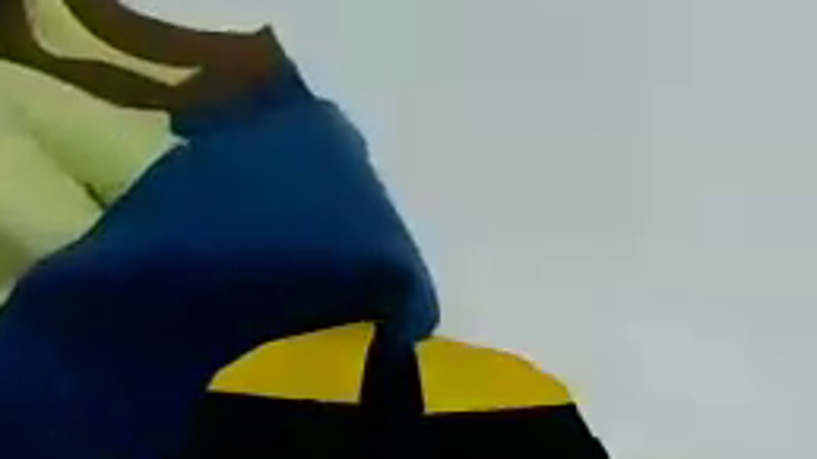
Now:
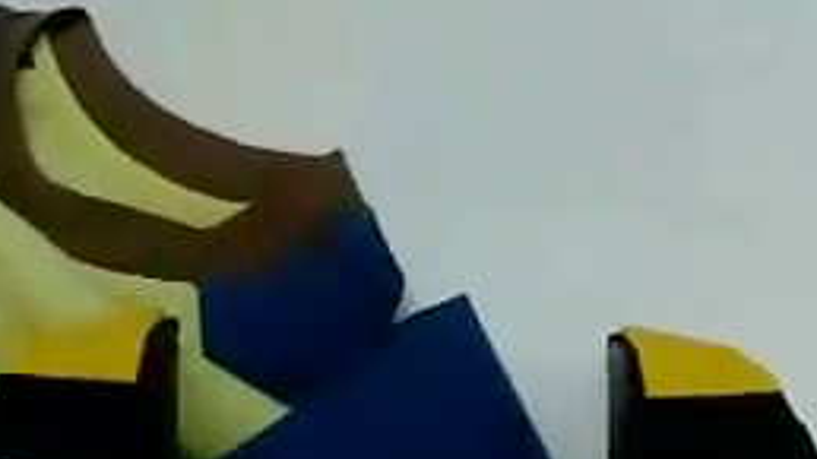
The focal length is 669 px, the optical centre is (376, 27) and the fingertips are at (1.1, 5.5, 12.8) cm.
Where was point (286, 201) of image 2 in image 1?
[232, 64]
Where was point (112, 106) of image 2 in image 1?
[100, 13]
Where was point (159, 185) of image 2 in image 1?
[140, 63]
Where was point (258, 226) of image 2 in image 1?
[212, 80]
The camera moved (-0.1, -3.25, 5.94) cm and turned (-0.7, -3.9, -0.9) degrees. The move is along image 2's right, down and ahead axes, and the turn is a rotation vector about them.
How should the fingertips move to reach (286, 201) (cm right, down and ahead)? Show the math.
Match in image 1: (232, 64)
Lens distortion: small
Corrected for the turn = (232, 64) rotated by (0.7, 3.9, 0.9) degrees = (279, 54)
Parallax in y = 54 - 201 = -147 px
Pixels from centre = 54 - 27 = 27 px
Depth = (focal length * move down - pixels from centre * move ahead) / parallax = (669 * (-3.25) - 27 * 5.94) / (-147) = (-2174.25 - 160.38) / (-147) = -2334.63 / (-147) = 15.9 cm
Right of the camera ≈ -2.2 cm
Down from the camera ≈ 4.3 cm
Offset = (right, down, depth) - fingertips = (-2.2, 4.3, 15.9) - (1.1, 5.5, 12.8) = (-3.3, -1.2, 3.1) cm
Between the fingers? no
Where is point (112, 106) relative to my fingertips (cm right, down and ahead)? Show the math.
Match in image 1: (100, 13)
Lens distortion: noticeable, but triangulation still works here
Corrected for the turn = (100, 13) rotated by (0.7, 3.9, 0.9) degrees = (152, 1)
Parallax in y = 1 - 106 = -105 px
Pixels from centre = 1 - 27 = -26 px
Depth = (focal length * move down - pixels from centre * move ahead) / parallax = (669 * (-3.25) - (-26) * 5.94) / (-105) = (-2174.25 - (-154.44)) / (-105) = -2019.81 / (-105) = 19.2 cm
Right of the camera ≈ -8.0 cm
Down from the camera ≈ 2.4 cm
Offset = (right, down, depth) - fingertips = (-8.0, 2.4, 19.2) - (1.1, 5.5, 12.8) = (-9.1, -3.1, 6.4) cm
Between the fingers? no
